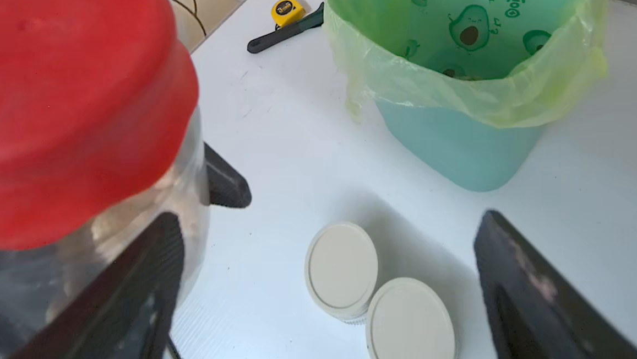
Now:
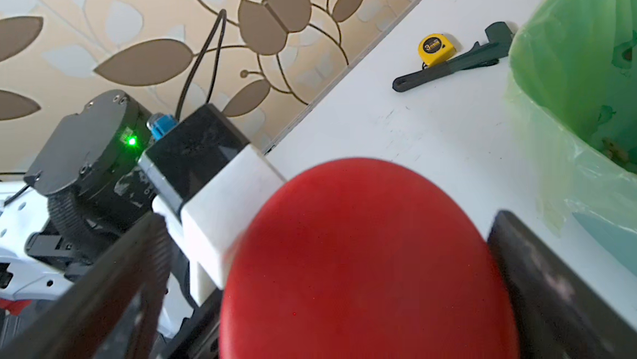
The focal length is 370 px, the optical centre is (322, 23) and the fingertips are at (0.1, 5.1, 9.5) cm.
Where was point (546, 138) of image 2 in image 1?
[349, 45]
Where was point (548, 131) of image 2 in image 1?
[350, 39]
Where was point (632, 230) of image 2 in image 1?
[403, 103]
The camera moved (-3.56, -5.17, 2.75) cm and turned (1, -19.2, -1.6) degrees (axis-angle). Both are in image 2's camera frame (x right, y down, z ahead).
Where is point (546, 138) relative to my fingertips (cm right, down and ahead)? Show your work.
In image 1: (349, 45)
Lens distortion: small, but non-square pixels can throw off triangulation
Depth ≈ 27.1 cm
Right of the camera ≈ 16.3 cm
Down from the camera ≈ 7.8 cm
From the fingertips = (right, down, depth) − fingertips = (16.3, 7.8, 27.1) − (0.1, 5.1, 9.5) = (16.2, 2.7, 17.6) cm
Between the fingers? no
